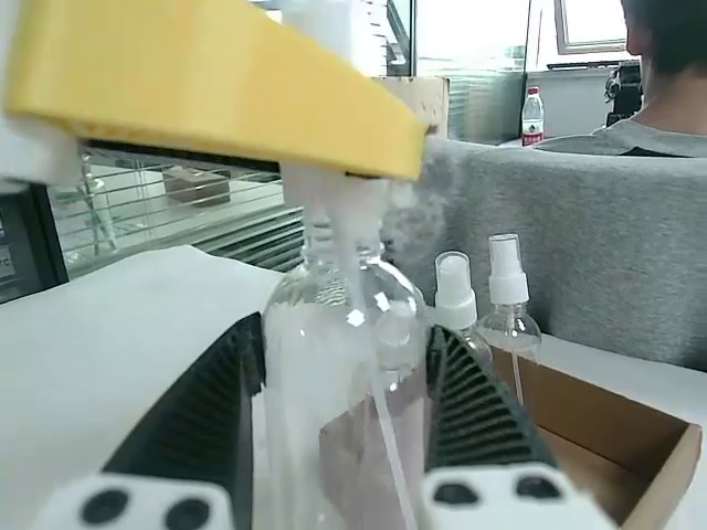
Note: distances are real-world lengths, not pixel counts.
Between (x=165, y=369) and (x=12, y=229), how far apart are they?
12.26 inches

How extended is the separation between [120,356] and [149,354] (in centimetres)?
2.7

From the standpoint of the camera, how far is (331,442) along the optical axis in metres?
0.131

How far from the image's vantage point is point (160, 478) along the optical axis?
0.254 feet

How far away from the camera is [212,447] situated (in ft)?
0.289

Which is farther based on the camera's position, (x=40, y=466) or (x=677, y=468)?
(x=40, y=466)

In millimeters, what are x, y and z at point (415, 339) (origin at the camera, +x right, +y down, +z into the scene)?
(13, 19, 130)

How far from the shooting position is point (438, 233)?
529mm

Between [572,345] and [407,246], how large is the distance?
0.201 meters

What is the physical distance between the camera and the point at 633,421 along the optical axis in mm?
304

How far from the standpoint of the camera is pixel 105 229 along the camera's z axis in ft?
2.359

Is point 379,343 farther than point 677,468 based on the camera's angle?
No

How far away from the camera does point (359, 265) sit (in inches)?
4.82

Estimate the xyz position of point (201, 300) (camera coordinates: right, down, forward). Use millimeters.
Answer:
(-204, 44, 622)

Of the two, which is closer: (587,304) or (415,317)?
(415,317)

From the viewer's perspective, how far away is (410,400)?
0.132 meters

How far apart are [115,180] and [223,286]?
23.8 cm

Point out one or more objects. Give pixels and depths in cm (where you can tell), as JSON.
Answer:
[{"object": "clear bottle", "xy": [330, 364]}, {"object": "cardboard box", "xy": [597, 425], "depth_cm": 32.2}]
